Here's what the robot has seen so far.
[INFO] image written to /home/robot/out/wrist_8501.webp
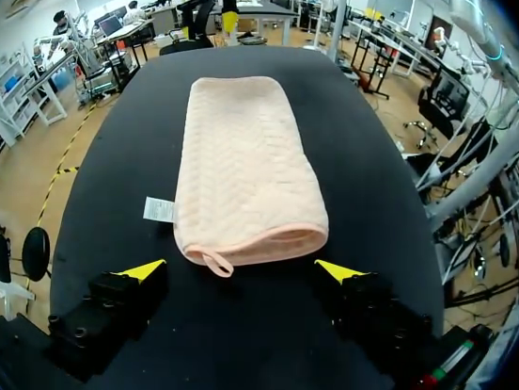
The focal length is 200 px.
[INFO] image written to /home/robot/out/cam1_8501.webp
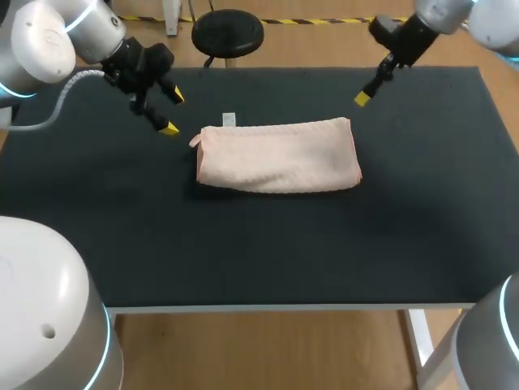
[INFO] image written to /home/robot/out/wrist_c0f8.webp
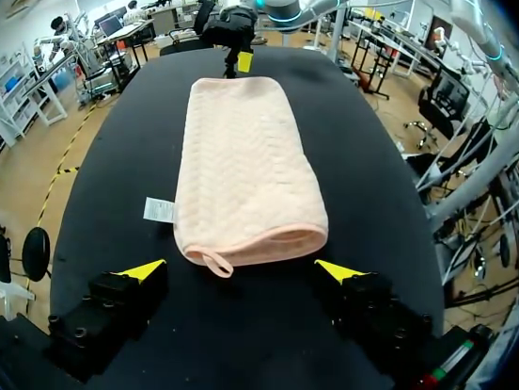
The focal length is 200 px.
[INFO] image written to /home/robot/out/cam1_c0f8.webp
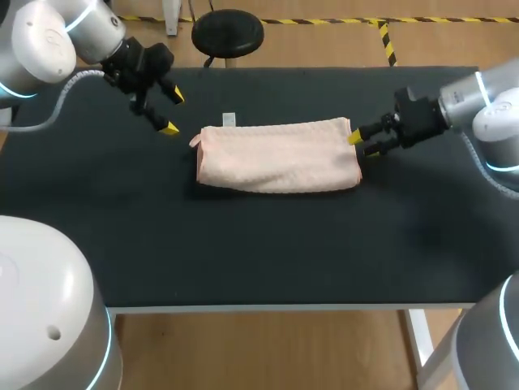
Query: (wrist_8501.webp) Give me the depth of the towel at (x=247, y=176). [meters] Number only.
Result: 0.236
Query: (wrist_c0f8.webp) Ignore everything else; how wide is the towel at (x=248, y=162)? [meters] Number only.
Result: 0.173
